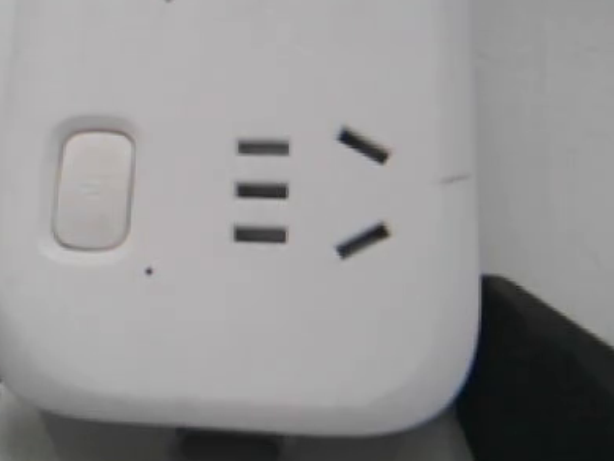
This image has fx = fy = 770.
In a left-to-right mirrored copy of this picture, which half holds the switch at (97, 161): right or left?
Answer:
right
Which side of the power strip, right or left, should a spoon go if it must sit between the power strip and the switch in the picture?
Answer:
left
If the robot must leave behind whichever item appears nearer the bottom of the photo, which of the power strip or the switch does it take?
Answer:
the switch
